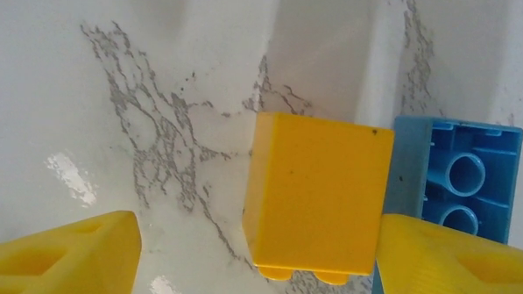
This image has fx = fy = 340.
Q1. After rotating the image a quarter turn to the right, would the blue lego @ [453, 178] sit above or below the yellow lego @ [317, 190]?
A1. below

Q2. Sweeping your gaze from the left side of the picture, which of the yellow lego @ [317, 190] or the blue lego @ [453, 178] would you notice later?
A2. the blue lego

